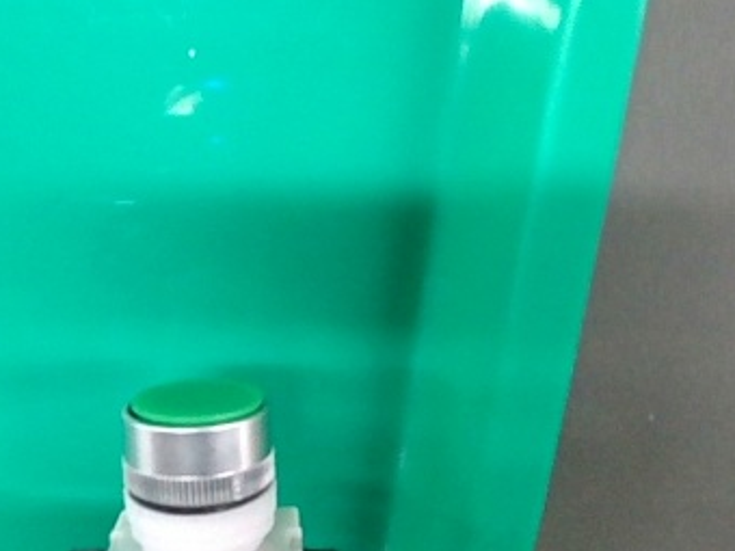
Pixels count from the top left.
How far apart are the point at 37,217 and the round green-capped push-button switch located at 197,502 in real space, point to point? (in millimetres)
Around 74 millimetres.
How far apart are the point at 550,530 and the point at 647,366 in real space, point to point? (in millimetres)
Around 47 millimetres.
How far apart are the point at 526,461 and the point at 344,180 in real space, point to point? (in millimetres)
Around 68 millimetres.
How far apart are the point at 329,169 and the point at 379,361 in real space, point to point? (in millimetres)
Around 45 millimetres.
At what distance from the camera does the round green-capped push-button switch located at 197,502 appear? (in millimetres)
About 137 millimetres.
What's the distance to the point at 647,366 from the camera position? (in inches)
The depth is 8 inches.
